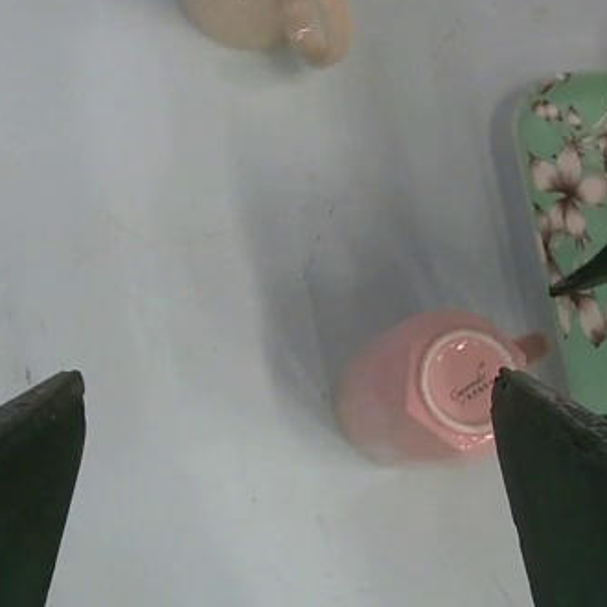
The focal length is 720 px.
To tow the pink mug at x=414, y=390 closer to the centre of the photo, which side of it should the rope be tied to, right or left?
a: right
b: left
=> b
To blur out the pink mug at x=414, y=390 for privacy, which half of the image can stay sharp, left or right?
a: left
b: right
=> a
